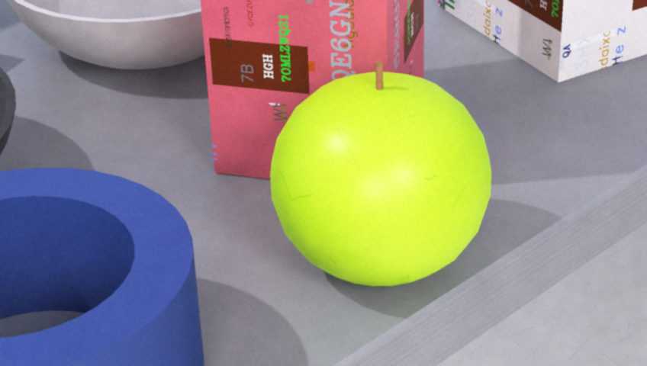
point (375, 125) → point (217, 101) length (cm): 10.6
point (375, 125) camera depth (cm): 46.3
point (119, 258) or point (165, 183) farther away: point (165, 183)
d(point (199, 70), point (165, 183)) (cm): 9.7
